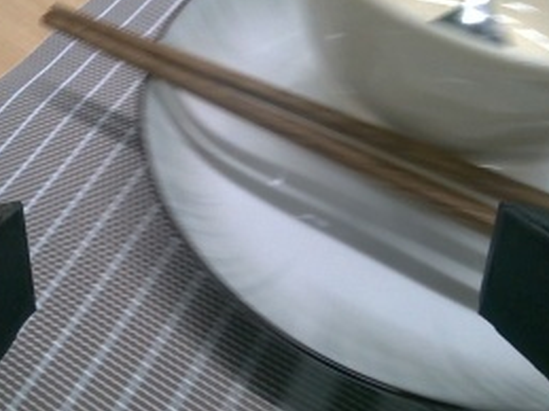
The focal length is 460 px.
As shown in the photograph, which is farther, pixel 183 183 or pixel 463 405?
pixel 183 183

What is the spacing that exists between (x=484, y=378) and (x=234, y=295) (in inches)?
2.44

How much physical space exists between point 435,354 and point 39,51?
0.184m

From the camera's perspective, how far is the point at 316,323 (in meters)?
0.120

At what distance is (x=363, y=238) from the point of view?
5.74 inches

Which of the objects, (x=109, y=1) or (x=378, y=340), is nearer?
(x=378, y=340)

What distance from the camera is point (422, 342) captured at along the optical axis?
0.419ft

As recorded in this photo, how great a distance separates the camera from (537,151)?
4.80 inches

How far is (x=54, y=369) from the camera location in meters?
0.123

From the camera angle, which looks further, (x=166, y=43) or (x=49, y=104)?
(x=49, y=104)

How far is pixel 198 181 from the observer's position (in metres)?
0.139

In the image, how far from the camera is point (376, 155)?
0.132 m

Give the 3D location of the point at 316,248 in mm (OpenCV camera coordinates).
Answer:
(12, 13, 141)

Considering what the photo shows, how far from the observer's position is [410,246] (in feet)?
0.478

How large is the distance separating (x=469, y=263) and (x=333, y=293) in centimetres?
4.3

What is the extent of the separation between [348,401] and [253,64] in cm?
12.0

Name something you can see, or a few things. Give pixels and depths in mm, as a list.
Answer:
- plate (263, 287): 123 mm
- bowl (486, 54): 95 mm
- chopsticks (316, 128): 134 mm

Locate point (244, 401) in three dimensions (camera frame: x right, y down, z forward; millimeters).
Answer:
(-8, 53, 125)
